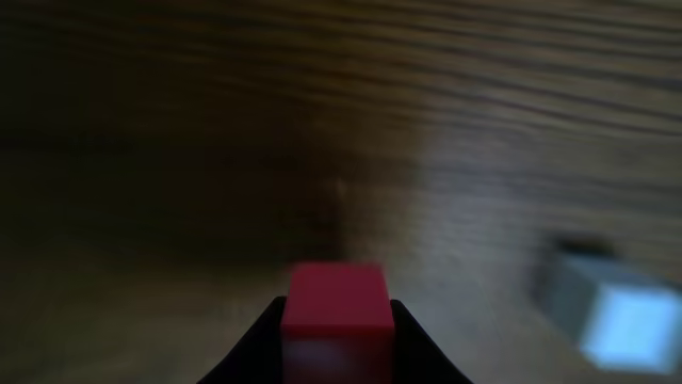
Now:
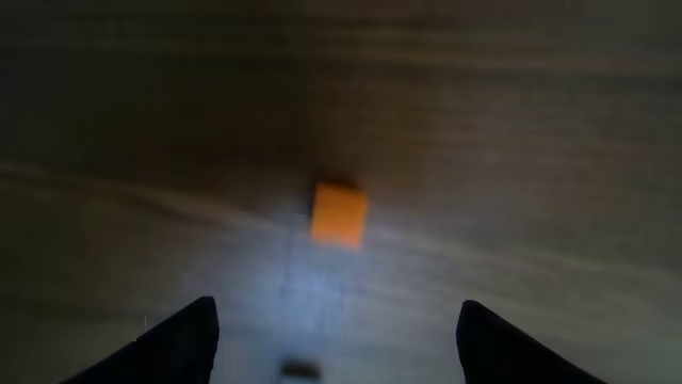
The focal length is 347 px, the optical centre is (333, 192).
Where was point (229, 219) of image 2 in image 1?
out of view
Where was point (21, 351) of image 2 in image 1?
[152, 234]
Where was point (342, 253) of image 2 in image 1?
out of view
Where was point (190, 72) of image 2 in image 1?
out of view
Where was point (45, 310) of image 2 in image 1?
[179, 166]
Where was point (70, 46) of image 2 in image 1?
out of view
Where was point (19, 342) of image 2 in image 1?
[147, 220]
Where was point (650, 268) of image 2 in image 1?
out of view
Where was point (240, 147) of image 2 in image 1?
out of view
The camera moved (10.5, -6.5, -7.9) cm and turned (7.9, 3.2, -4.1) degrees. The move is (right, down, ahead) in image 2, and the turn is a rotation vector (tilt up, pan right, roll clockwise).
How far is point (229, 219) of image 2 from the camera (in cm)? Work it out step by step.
Same point in image 1: out of view, so can't triangulate
Depth ≈ 19.6 cm
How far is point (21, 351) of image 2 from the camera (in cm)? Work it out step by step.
Same point in image 1: (152, 234)
Lens distortion: small
Without the rotation = (152, 234) rotated by (-7.9, -3.2, 4.1) degrees = (117, 271)
Disparity in x = 117 - 21 = 96 px
Pixels from centre = 117 - 333 = -216 px
Depth = (focal length × move right - pixels from centre × move ahead) / disparity = (347 × 10.5 - (-216) × (-7.9)) / 96 = (3643.5 - 1706.4) / 96 = 1937.1 / 96 = 20.2 cm
